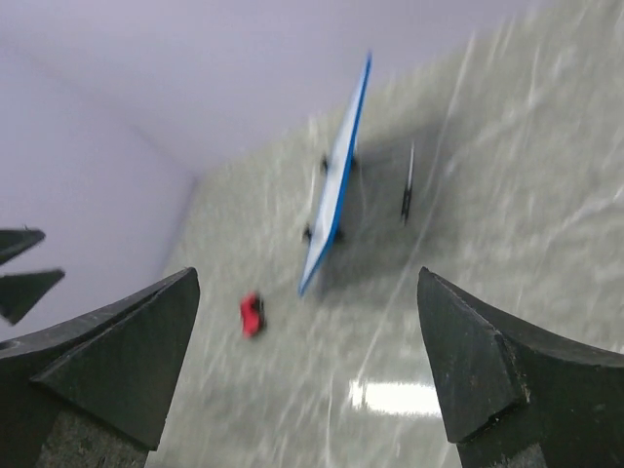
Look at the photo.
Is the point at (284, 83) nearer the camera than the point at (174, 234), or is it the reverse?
the point at (284, 83)
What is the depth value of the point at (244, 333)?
0.636 m
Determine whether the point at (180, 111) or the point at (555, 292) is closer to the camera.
the point at (555, 292)
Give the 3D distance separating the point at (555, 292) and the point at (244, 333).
0.457 m
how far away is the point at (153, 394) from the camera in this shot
0.111 m
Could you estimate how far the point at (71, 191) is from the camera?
0.858 m
